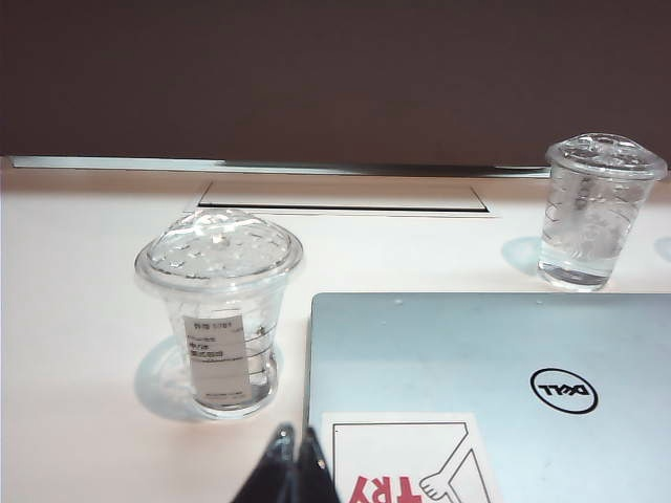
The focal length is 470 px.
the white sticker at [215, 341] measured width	3 cm
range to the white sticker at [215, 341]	26 cm
